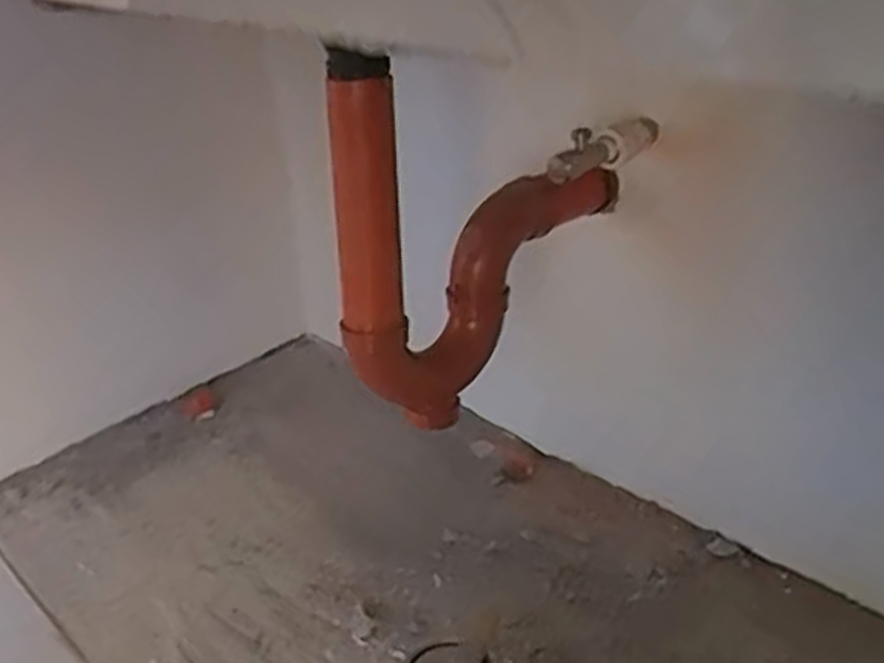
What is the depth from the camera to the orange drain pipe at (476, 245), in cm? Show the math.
Edges: (387, 57), (387, 400)
Real size across the view ≈ 33.1 cm
Apparent size = 400 − 57 = 343 px
Focal length ≈ 940 px
Depth = focal length × real size ÷ apparent size = 940 × 33.1 ÷ 343 = 90.7 cm
